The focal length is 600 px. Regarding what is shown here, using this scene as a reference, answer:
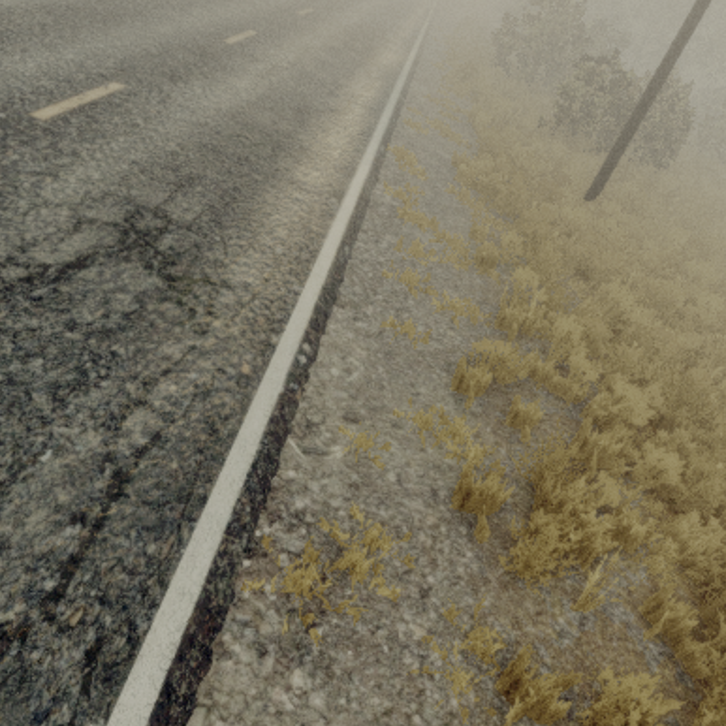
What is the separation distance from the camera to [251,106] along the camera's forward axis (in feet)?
35.3

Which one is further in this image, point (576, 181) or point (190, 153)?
point (576, 181)

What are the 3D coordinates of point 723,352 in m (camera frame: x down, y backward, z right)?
(-0.13, -8.58, 5.32)

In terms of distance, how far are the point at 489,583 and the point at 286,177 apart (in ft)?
21.3

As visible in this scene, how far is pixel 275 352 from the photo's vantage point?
5426 mm

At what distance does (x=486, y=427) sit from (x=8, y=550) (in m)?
3.97

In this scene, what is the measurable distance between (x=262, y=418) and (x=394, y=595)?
1703mm

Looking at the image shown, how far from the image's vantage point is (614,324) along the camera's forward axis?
880 cm

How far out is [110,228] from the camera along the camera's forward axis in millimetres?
6123

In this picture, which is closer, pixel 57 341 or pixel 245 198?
pixel 57 341

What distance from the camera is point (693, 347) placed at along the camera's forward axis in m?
8.75

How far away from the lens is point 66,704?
8.84 feet

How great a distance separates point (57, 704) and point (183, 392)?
2339 mm

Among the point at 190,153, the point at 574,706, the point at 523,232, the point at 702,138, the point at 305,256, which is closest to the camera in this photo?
the point at 574,706

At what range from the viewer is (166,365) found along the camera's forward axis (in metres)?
4.79

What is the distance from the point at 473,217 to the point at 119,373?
7.34m

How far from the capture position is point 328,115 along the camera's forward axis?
12046mm

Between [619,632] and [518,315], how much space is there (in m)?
4.15

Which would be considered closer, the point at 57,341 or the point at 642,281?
the point at 57,341

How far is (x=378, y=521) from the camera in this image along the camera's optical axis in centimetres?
435

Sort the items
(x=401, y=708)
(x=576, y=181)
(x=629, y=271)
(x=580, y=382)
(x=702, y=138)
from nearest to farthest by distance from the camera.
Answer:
(x=401, y=708), (x=580, y=382), (x=629, y=271), (x=576, y=181), (x=702, y=138)

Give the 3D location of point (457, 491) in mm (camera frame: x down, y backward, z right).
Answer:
(1029, -4613, 756)

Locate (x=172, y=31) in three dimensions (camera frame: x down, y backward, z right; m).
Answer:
(-6.49, -13.10, -3.73)
